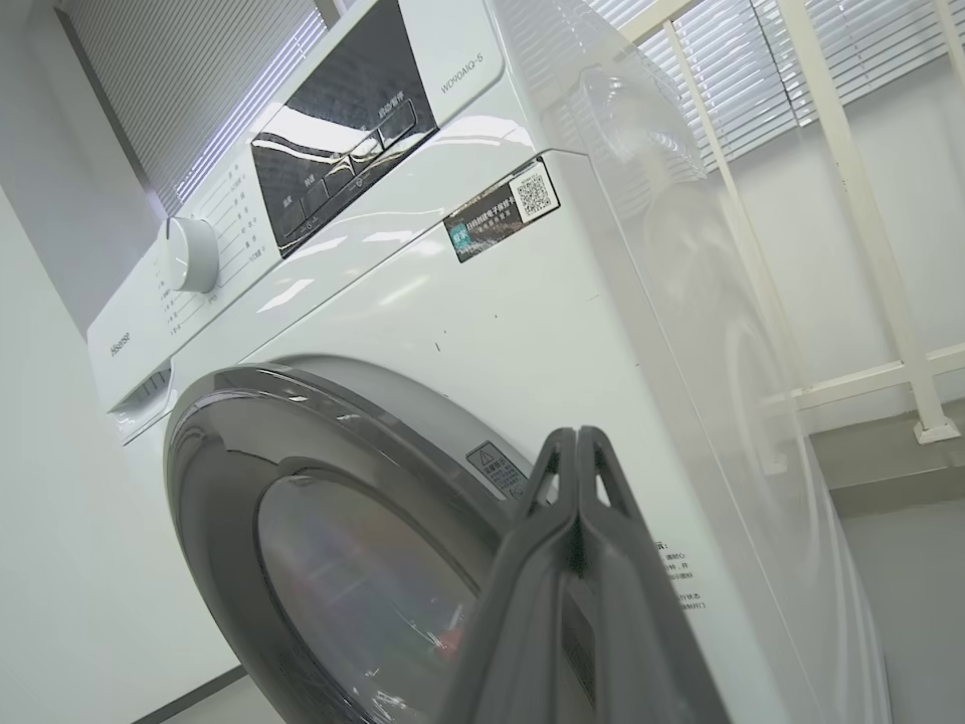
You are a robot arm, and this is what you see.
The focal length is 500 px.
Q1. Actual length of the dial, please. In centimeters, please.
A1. 5.2 centimeters

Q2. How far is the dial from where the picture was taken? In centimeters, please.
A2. 34.2 centimeters

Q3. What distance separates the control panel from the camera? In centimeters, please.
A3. 28.3 centimeters

